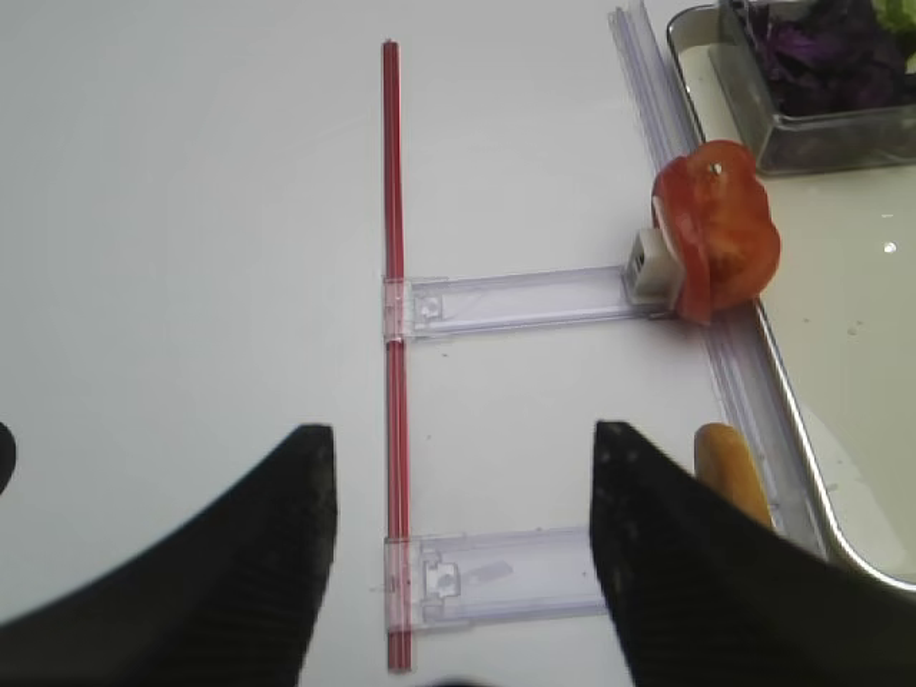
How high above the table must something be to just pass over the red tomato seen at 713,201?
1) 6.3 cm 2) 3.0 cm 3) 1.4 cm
1
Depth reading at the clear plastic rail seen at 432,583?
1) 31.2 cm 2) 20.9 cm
1
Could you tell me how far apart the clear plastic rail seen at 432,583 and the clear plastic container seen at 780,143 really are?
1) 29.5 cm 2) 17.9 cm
1
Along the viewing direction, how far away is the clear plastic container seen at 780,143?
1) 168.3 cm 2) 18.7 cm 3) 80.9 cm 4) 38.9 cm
4
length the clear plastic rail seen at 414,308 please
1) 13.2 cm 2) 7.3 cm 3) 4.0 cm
1
